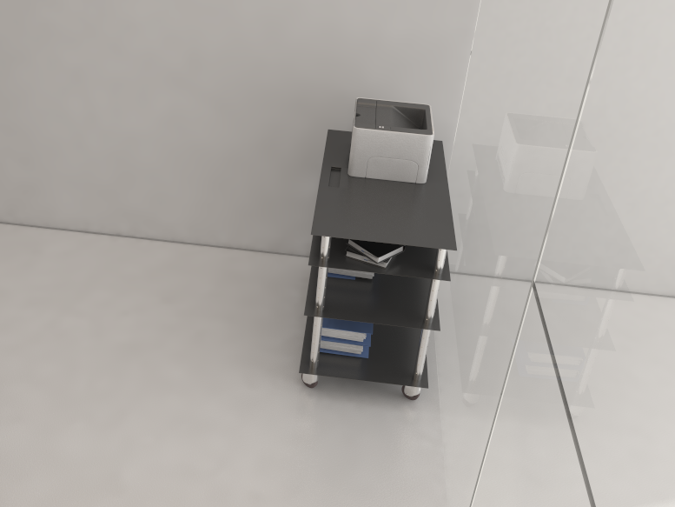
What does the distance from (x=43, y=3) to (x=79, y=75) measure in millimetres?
386

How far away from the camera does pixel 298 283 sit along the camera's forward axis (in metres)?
4.17

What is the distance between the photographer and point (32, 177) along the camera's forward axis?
4.20 meters

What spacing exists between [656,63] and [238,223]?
311 centimetres

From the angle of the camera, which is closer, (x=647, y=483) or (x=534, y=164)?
(x=647, y=483)

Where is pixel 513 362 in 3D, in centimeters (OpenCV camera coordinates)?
(50, 31, 223)

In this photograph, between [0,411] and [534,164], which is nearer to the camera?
[534,164]

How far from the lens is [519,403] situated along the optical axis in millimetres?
2121

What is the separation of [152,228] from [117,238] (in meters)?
0.21

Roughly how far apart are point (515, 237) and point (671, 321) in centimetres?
113

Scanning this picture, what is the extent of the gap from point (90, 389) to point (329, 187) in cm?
138

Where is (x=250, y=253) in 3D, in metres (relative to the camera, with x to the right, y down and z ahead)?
(-0.49, 0.00, 4.36)

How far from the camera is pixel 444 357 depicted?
3517 mm

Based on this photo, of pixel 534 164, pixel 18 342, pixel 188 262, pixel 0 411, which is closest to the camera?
pixel 534 164

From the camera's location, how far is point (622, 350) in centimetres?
143

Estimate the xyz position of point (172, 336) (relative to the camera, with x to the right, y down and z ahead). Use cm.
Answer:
(-80, 40, 371)

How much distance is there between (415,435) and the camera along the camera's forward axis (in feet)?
11.0

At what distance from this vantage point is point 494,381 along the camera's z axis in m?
2.45

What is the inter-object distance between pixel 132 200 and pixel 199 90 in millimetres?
792

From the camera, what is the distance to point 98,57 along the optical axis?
12.5 ft

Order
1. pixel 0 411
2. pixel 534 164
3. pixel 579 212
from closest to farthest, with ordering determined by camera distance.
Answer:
pixel 579 212
pixel 534 164
pixel 0 411

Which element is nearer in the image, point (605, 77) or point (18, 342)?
point (605, 77)

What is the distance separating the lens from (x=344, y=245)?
3.22 m
